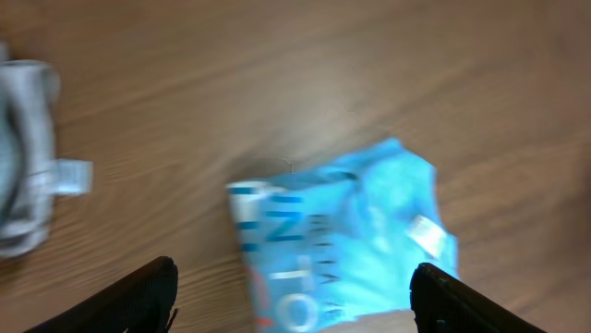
(1) In three-dimensional space, how far apart are the spot at pixel (382, 248) and the spot at pixel (454, 49)?
Solution: 10.2 in.
(2) distance from camera to the spot at pixel (382, 248)?
Solution: 11.7 in.
(3) Checking: how far is the spot at pixel (454, 49) from my camera right now?
Solution: 14.4 in.
(4) Depth reading at the spot at pixel (226, 133)?
Solution: 13.8 in.
